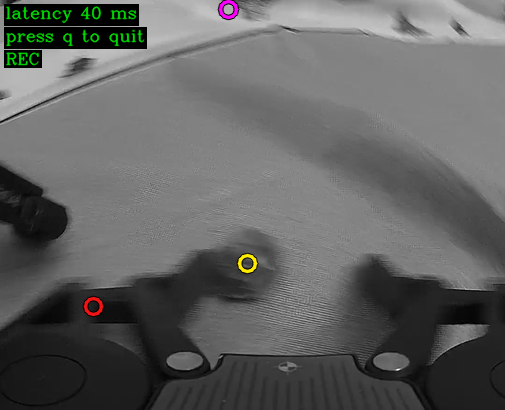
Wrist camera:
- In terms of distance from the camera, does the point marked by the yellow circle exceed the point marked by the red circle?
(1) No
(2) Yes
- (2) Yes
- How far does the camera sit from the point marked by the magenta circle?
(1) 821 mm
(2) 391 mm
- (2) 391 mm
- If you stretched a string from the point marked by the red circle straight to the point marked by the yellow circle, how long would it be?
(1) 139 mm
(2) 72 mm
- (2) 72 mm
